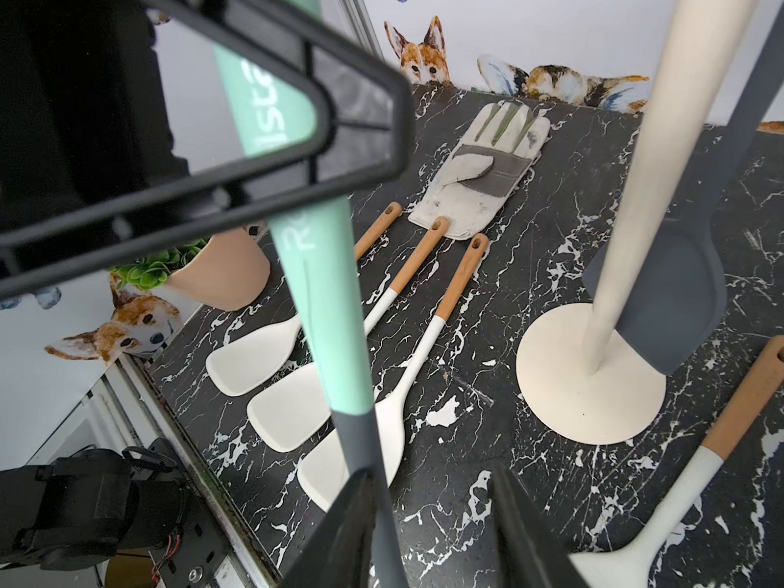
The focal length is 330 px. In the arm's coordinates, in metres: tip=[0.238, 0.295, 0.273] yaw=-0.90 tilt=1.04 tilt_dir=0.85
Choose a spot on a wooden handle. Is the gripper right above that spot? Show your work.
Wooden handle: at (778, 358)
Spot straight below the gripper: (515, 506)
Gap right in the picture: about 0.246 m
Gap up in the picture: about 0.109 m
Picture right, in the arm's axes = (cos(yaw), sin(yaw)) = (cos(-0.90), sin(-0.90)) = (0.622, -0.783)
Picture up, in the arm's axes = (-sin(yaw), cos(yaw)) = (0.783, 0.622)
Move = gap right * picture right + gap up * picture up = 0.246 * (0.622, -0.783) + 0.109 * (0.783, 0.622) = (0.238, -0.125) m
New position = tip + move = (0.238, 0.295) + (0.238, -0.125) = (0.476, 0.170) m
Length of the move = sqrt(0.238^2 + (-0.125)^2) = 0.269 m
Lined up (within 0.02 m)? 0.269 >= 0.02, so no
